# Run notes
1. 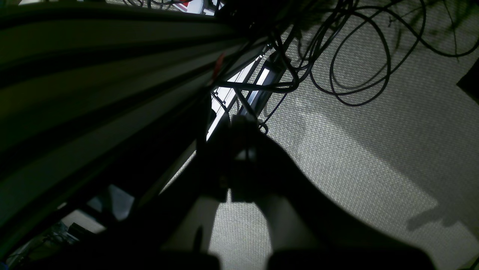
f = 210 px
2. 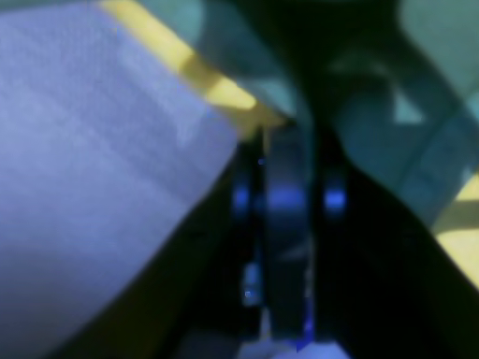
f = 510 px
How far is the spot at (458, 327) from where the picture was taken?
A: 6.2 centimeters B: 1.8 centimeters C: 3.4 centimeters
A: 6.2 centimeters
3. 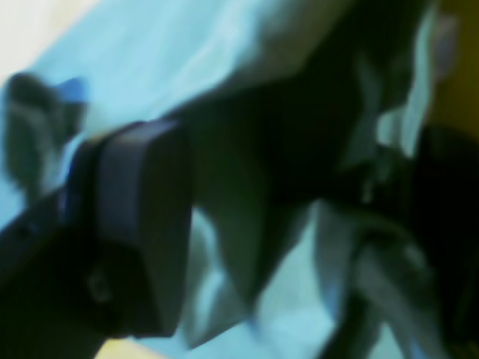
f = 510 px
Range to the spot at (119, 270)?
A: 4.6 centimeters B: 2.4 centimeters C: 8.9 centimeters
C: 8.9 centimeters
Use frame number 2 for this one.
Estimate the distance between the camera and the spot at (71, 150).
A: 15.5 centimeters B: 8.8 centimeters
A: 15.5 centimeters
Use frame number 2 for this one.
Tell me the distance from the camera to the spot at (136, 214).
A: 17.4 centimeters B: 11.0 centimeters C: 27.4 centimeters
A: 17.4 centimeters
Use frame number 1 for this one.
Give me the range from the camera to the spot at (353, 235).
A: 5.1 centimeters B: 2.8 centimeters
A: 5.1 centimeters
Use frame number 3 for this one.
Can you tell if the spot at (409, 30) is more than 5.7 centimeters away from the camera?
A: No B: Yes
B: Yes
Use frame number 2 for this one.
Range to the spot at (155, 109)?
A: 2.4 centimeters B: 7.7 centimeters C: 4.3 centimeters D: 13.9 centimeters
D: 13.9 centimeters
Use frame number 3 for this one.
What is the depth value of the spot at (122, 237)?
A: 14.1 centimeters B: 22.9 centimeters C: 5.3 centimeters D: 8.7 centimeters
D: 8.7 centimeters
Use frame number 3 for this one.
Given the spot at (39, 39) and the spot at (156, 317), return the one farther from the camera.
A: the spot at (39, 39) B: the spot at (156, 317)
A: the spot at (39, 39)
